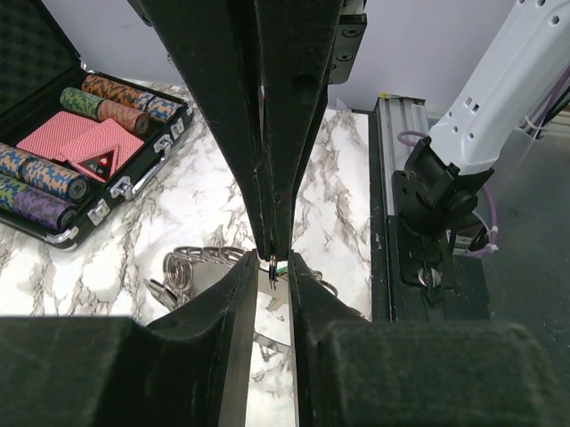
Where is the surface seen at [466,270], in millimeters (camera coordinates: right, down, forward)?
(241, 72, 468)

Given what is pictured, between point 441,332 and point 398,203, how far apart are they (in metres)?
0.51

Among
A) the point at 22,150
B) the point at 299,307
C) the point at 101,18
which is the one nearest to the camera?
the point at 299,307

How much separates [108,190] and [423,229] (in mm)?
419

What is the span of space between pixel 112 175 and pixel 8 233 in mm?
148

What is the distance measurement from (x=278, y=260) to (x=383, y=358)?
122mm

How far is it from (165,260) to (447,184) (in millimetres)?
342

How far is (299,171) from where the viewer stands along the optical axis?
12.5 cm

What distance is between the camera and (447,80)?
2.108 feet

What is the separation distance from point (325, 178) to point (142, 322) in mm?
327

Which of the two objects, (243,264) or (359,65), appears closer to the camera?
(243,264)

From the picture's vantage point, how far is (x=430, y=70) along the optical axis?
0.63 metres

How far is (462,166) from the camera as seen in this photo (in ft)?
1.18

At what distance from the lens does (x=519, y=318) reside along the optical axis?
1.426ft

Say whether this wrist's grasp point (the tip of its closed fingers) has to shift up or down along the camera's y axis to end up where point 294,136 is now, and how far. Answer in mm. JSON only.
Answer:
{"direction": "up", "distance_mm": 44}

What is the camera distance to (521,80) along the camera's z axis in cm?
29.5

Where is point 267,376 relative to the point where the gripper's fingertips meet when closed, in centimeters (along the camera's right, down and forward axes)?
(-1.5, 15.1, 22.1)

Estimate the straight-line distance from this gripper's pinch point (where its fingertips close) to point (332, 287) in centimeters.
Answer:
30.4

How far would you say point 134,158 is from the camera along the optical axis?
0.48 metres

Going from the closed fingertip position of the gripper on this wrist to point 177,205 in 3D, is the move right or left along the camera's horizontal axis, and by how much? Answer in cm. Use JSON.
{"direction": "left", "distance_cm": 14.8}

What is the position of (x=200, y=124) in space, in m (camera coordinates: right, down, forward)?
(-0.148, -0.159, 0.596)

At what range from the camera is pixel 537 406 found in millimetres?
29

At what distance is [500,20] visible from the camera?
54.6cm

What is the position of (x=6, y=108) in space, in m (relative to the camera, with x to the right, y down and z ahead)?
(-0.420, -0.164, 0.516)

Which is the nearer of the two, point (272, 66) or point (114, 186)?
point (272, 66)

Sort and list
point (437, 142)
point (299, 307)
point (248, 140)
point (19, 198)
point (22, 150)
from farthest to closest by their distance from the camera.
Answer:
point (22, 150)
point (19, 198)
point (437, 142)
point (248, 140)
point (299, 307)

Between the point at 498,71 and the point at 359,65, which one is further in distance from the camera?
the point at 359,65
